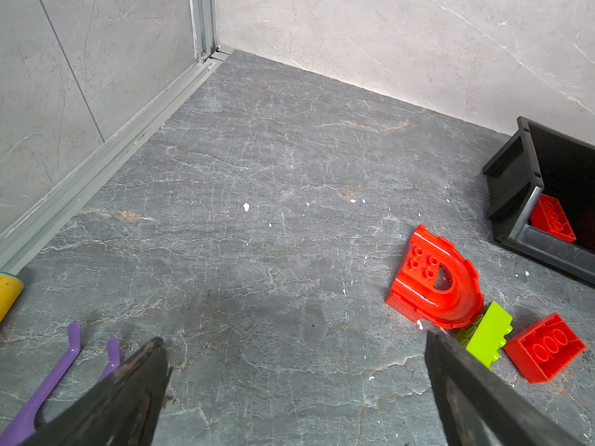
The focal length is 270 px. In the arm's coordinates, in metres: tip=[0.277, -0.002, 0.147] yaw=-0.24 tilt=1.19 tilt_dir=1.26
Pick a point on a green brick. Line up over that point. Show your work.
Green brick: pixel (481, 336)
Where the gripper would land: (268, 409)
Gap right in the image: about 0.172 m
Gap up in the image: about 0.043 m
Image right, in the arm's axes = (cos(yaw), sin(yaw)) = (cos(-0.24), sin(-0.24)) = (0.971, -0.238)
Image up, in the arm's axes = (-sin(yaw), cos(yaw)) = (0.238, 0.971)
Move = gap right * image right + gap up * image up = 0.172 * (0.971, -0.238) + 0.043 * (0.238, 0.971) = (0.177, 0.001) m
Goal = tip + move = (0.277, -0.002) + (0.177, 0.001) = (0.454, -0.001) m
Distance to move = sqrt(0.177^2 + 0.001^2) = 0.177 m
Lined up to begin with (within 0.02 m)? 0.177 >= 0.02, so no
